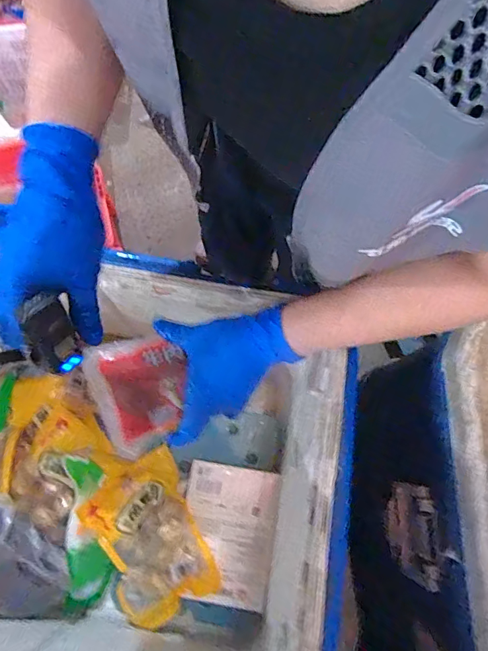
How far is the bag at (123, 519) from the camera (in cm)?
65.4
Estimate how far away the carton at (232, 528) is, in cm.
66.4
